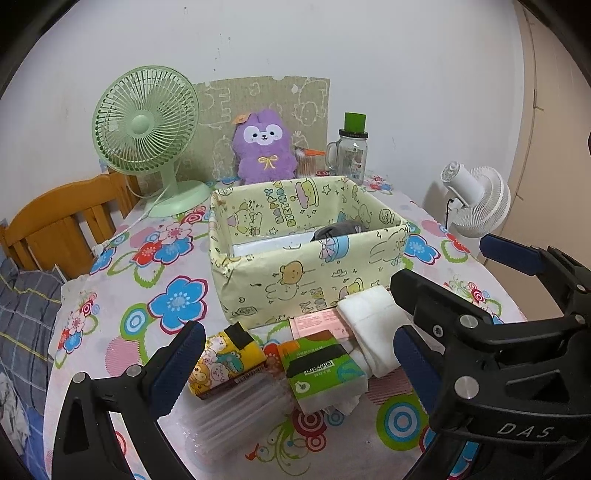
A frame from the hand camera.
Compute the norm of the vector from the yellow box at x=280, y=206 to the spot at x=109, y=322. Just about 294 mm.
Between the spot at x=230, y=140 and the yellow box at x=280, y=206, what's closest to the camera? The yellow box at x=280, y=206.
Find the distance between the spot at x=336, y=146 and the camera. I'd estimate 509 mm.
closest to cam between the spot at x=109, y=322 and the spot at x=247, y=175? It looks like the spot at x=109, y=322 is nearer.
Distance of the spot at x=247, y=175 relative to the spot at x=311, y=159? They're about 171 mm apart.
